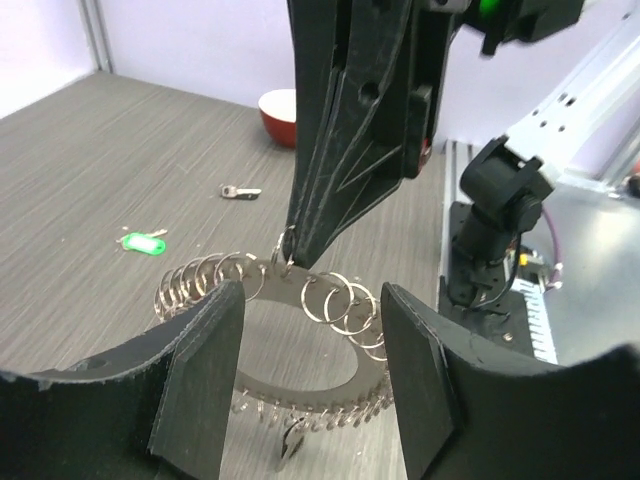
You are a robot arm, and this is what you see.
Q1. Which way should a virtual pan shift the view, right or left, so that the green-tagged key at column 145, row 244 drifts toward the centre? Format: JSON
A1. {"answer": "left"}

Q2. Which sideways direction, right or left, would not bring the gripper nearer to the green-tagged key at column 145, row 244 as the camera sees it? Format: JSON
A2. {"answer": "right"}

